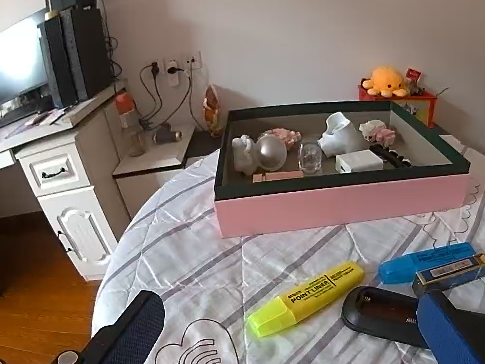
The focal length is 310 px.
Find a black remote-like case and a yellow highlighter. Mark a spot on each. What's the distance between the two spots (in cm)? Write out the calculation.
Black remote-like case: pixel (383, 315), depth ≈ 20.9 cm
Yellow highlighter: pixel (306, 298), depth ≈ 22.7 cm
Difference in the image plane ≈ 5.8 cm
Depth difference = 22.7 − 20.9 = 1.8 cm
Total distance = √(difference in the image plane² + depth difference²) = √(5.8² + 1.8²) = 6.1 cm
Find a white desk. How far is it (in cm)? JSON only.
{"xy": [46, 160], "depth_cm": 80.9}
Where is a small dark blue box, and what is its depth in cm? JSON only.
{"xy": [450, 274], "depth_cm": 23.0}
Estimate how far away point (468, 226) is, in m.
0.297
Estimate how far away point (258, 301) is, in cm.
24.2
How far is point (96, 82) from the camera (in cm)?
97.8
